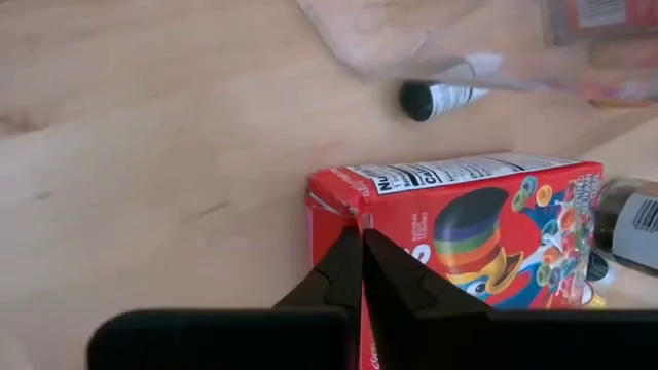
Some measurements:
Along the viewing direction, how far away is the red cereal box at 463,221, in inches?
It's roughly 4.9 inches from the lens.
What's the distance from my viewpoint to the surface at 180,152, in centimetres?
I'd say 11.6 centimetres.
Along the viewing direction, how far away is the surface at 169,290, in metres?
The surface at 169,290 sits about 0.126 metres away.
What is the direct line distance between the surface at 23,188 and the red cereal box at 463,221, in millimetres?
Somewhere around 147 millimetres.
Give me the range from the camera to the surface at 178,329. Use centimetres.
Its depth is about 3.5 centimetres.
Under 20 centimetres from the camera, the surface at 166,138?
Yes
